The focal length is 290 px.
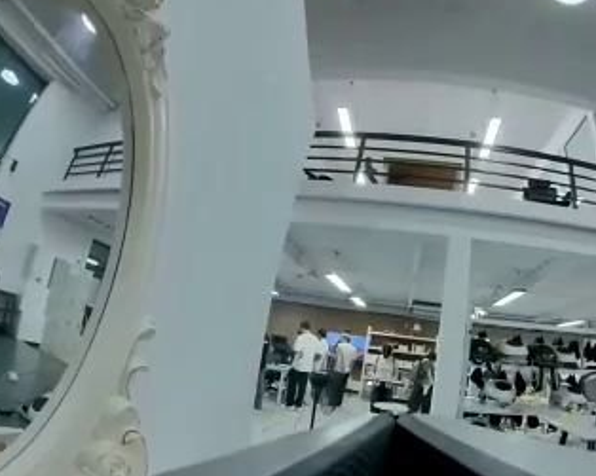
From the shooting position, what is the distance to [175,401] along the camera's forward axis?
20.47 inches

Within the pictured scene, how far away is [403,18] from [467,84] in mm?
1323

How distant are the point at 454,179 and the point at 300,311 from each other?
3.801 m

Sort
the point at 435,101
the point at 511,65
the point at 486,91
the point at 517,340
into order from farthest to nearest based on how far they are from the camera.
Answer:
1. the point at 435,101
2. the point at 486,91
3. the point at 511,65
4. the point at 517,340

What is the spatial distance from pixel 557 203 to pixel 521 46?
232.8 cm

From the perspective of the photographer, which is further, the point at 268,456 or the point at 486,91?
the point at 486,91

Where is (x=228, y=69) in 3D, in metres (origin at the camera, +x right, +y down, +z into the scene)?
(-0.157, -0.349, 0.586)

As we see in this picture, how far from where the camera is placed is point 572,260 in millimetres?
2212

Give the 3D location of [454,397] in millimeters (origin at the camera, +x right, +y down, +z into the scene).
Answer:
(1296, 1393, 1974)

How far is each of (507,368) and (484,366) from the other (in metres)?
0.228

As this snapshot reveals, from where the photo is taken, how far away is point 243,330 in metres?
0.801

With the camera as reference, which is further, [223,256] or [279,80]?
[279,80]

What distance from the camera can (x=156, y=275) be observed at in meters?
0.481

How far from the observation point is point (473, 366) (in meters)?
2.170

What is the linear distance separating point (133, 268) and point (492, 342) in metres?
2.940

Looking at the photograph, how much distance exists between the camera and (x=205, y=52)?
1.668 feet

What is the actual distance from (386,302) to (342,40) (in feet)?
14.784

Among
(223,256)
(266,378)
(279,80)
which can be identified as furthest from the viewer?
(266,378)

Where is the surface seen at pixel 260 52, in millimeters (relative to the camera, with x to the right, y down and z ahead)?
(-112, -461, 687)

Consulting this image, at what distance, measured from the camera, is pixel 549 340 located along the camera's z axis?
2242mm

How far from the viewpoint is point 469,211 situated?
2.486 metres

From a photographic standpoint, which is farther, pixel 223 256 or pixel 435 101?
pixel 435 101

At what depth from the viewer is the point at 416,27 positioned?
3374mm
